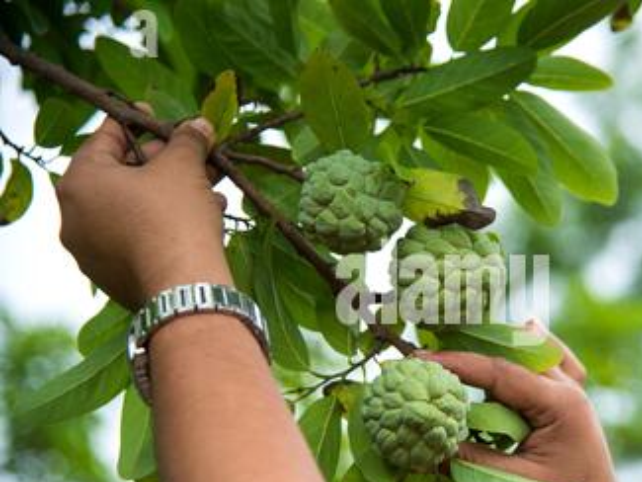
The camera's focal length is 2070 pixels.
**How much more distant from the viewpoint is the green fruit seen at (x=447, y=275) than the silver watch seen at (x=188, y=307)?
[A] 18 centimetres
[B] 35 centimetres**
A

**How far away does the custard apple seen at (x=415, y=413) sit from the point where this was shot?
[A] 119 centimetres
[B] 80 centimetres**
A

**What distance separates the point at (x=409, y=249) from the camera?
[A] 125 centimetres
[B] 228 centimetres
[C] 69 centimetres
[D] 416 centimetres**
A

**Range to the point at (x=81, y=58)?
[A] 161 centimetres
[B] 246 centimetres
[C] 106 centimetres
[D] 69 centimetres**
A

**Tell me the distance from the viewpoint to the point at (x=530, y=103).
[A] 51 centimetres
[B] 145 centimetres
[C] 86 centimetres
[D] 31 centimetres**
B

